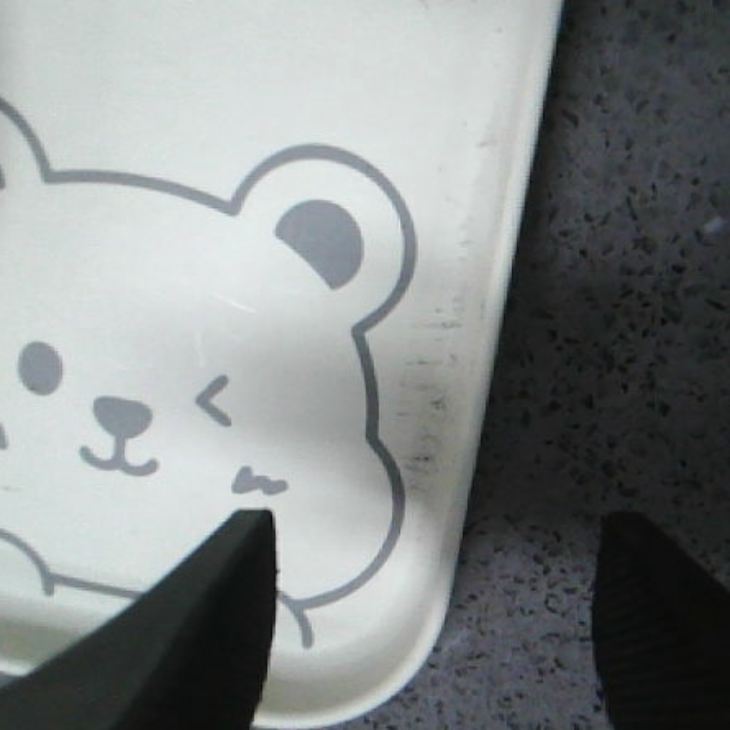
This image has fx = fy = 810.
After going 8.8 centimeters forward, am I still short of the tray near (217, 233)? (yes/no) No
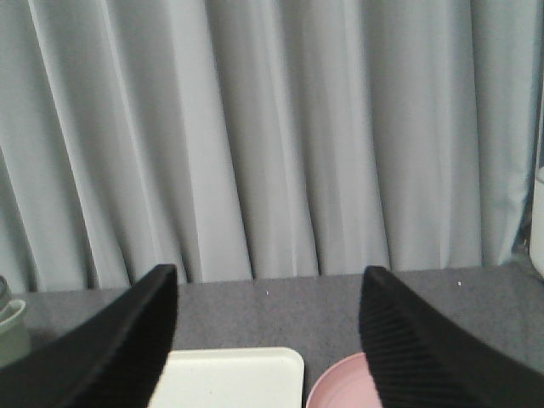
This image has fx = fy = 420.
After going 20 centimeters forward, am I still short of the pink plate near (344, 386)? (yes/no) Yes
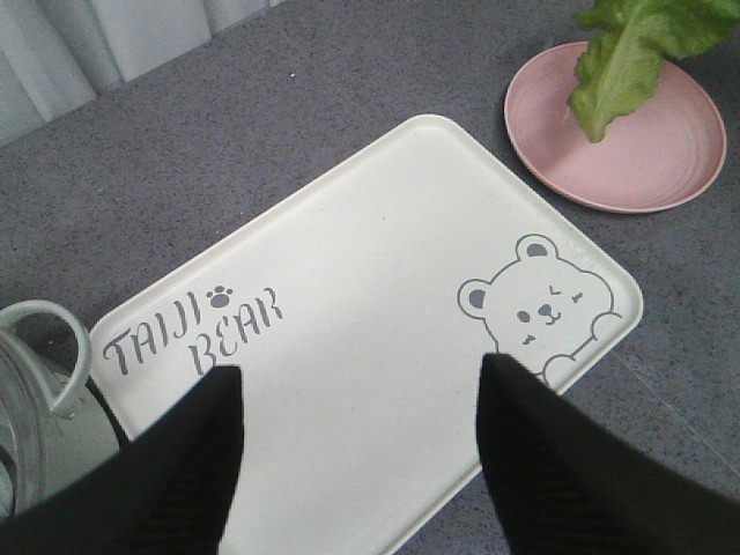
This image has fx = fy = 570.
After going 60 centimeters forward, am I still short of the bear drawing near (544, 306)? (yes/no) No
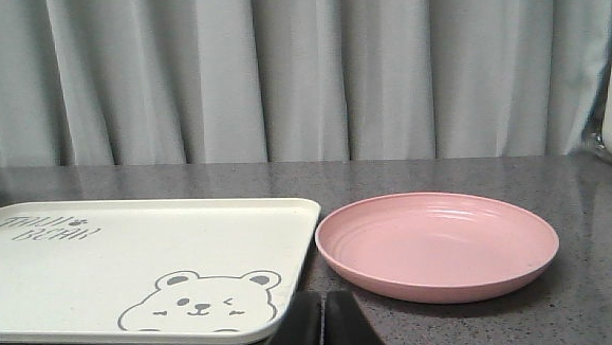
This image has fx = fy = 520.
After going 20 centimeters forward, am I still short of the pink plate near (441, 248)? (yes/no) Yes
